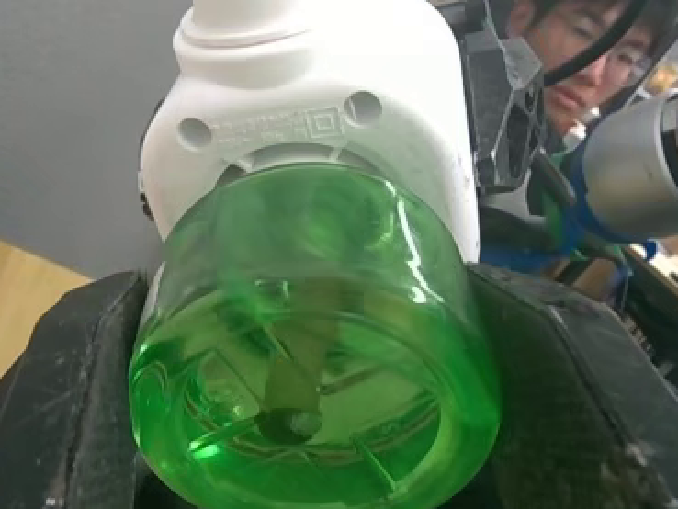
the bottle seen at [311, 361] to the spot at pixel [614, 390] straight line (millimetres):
32
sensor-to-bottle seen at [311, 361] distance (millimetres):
85
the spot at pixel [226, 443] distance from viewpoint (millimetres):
92
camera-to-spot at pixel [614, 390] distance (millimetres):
69
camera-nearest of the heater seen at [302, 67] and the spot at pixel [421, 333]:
spot at pixel [421, 333]
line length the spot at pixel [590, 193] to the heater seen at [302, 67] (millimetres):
289
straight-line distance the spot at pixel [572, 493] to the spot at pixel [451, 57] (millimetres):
70
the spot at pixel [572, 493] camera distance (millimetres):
73
